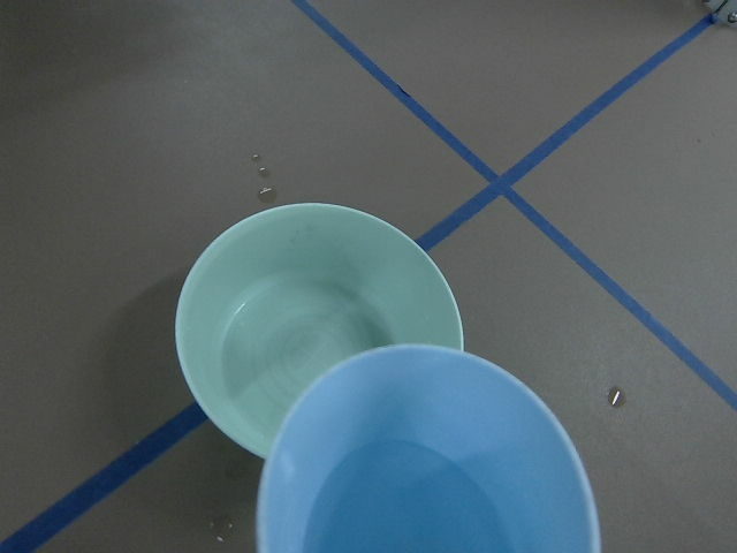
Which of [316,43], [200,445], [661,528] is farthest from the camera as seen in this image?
[316,43]

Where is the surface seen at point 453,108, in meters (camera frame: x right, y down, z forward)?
(0.059, -0.115, 0.369)

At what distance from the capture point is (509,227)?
32.9cm

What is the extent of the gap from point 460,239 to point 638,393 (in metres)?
0.13

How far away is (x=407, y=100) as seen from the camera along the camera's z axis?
0.36 metres

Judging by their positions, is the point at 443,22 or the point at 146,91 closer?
the point at 146,91

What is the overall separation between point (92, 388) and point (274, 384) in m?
0.08

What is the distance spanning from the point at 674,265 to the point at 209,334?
293 mm

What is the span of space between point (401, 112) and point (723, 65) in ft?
1.11

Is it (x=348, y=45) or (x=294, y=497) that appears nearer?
(x=294, y=497)

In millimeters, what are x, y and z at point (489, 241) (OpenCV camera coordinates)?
(73, -20, 320)

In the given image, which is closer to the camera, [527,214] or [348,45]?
[527,214]

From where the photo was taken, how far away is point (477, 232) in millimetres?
322

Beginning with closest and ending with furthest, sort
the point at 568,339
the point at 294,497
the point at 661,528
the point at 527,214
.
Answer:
the point at 294,497 → the point at 661,528 → the point at 568,339 → the point at 527,214

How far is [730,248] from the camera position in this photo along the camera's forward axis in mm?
366

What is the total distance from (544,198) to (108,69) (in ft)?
0.92

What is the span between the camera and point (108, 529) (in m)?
0.21

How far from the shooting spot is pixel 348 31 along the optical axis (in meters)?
0.38

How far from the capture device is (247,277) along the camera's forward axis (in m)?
0.25

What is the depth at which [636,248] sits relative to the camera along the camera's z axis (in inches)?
13.59

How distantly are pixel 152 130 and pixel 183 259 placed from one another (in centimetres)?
8.7

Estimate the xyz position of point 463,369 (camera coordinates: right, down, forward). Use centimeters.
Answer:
(2.8, 2.8, 15.4)

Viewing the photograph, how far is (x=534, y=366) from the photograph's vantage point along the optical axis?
11.24 inches
